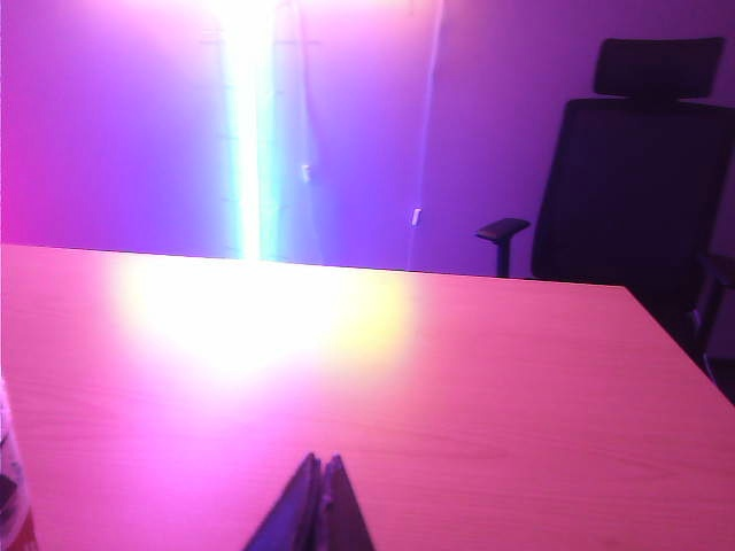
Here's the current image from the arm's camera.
estimated depth of the dark office chair seen at x=636, y=173	1.56 meters.
closest to lens, the surface at x=643, y=79 or the surface at x=690, y=509	The surface at x=690, y=509.
the surface at x=260, y=487 vs the surface at x=364, y=233 farther	The surface at x=364, y=233.
line length the dark office chair seen at x=636, y=173 to the surface at x=86, y=525	1.62 meters.
camera range to the surface at x=86, y=525	0.32 meters.
the surface at x=347, y=106 distance to camera	1.78 meters.
